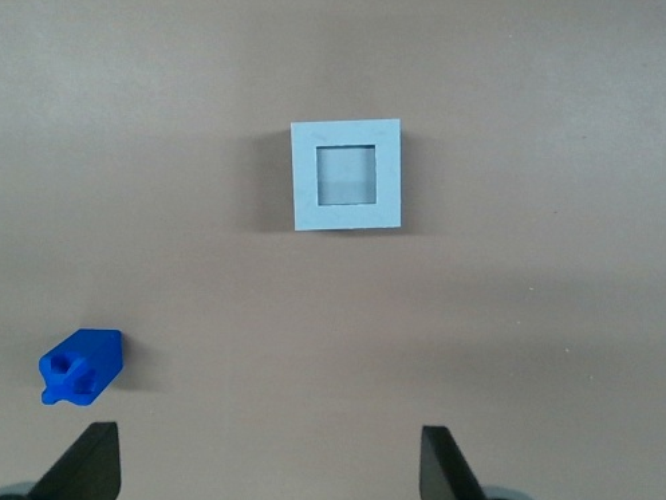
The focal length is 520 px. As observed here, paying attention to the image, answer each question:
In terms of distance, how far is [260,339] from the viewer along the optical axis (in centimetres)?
53.7

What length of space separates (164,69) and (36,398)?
37.3 centimetres

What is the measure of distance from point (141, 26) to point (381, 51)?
22.8cm

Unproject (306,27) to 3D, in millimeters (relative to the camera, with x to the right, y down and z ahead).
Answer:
(-26, -210, 484)

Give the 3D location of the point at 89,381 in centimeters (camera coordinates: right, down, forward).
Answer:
(-22.6, 12.2, 46.7)

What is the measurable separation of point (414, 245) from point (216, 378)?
0.820ft

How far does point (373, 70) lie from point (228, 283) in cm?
25.4

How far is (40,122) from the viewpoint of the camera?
0.489m

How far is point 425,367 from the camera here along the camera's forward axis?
0.550m

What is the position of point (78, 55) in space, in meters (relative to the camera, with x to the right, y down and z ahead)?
(-0.244, -0.186, 0.480)

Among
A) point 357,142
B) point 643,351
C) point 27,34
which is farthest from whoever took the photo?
point 643,351

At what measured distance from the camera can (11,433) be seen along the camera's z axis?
54.6 cm

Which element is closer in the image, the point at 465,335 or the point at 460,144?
the point at 460,144

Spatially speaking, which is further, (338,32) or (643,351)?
(643,351)

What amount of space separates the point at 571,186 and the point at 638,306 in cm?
14.7

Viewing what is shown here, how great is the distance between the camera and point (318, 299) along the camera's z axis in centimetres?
53.2

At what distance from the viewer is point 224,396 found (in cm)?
54.7

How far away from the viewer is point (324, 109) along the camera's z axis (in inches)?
19.61

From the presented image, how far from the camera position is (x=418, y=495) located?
1.889ft

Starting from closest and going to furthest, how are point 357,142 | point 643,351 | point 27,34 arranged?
1. point 357,142
2. point 27,34
3. point 643,351

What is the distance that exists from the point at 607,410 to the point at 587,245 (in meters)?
0.185

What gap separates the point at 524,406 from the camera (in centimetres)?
56.1

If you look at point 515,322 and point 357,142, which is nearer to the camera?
point 357,142
